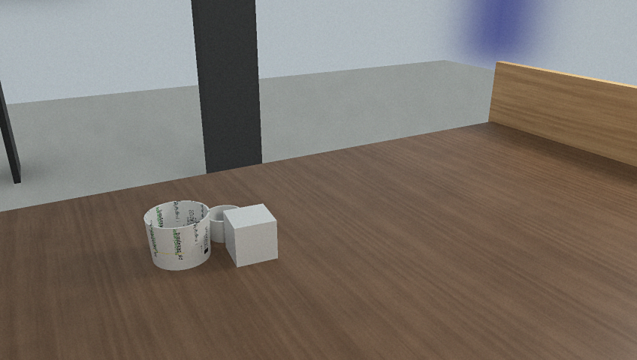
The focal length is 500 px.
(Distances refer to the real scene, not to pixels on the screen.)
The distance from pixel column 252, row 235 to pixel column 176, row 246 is 3.4 inches.
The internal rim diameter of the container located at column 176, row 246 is 2.8 inches.
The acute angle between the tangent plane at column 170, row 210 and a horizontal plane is 87°.
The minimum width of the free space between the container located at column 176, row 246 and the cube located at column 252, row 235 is 0.6 inches.
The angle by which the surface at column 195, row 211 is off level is 87°.
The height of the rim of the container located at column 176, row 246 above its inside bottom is 2.1 inches.
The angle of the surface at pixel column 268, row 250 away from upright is 0°.
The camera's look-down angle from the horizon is 23°.
